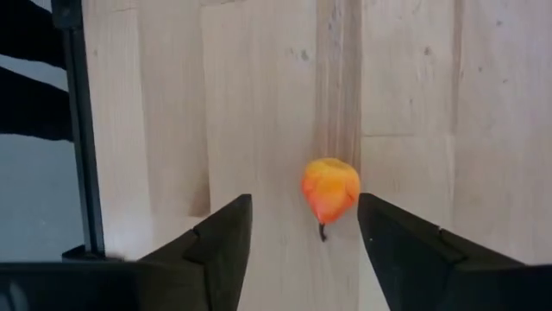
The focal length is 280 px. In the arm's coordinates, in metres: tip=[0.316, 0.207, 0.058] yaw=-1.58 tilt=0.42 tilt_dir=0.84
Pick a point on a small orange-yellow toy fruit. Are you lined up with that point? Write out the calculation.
Small orange-yellow toy fruit: pixel (329, 190)
Where the gripper would land: (319, 187)
Error right in the image ≈ 0.005 m
Error up in the image ≈ -0.001 m
Image right, in the arm's axes = (cos(yaw), sin(yaw)) = (cos(-1.58), sin(-1.58)) = (-0.009, -1.000)
Image up, in the arm's axes = (-sin(yaw), cos(yaw)) = (1.000, -0.009)
Move = error right × image right + error up × image up = 0.005 × (-0.009, -1.000) + (-0.001) × (1.000, -0.009) = (-0.001, -0.005) m
New position = tip + move = (0.316, 0.207) + (-0.001, -0.005) = (0.315, 0.202) m
Length of the move = √((-0.001)² + (-0.005)²) = 0.005 m
Lined up (within 0.02 m)? 0.005 < 0.02, so yes
